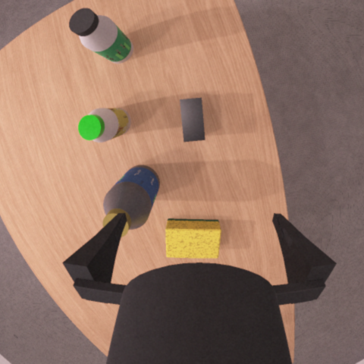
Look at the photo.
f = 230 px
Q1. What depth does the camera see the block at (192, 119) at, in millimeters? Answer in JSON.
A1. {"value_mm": 295}

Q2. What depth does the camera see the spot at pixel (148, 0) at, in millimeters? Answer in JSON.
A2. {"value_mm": 279}

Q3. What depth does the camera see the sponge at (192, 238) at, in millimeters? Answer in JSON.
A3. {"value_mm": 362}

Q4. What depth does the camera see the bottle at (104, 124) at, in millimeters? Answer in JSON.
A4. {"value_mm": 251}

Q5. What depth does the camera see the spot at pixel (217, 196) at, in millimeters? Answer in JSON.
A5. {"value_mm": 378}

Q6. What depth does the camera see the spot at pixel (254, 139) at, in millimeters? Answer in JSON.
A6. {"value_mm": 346}

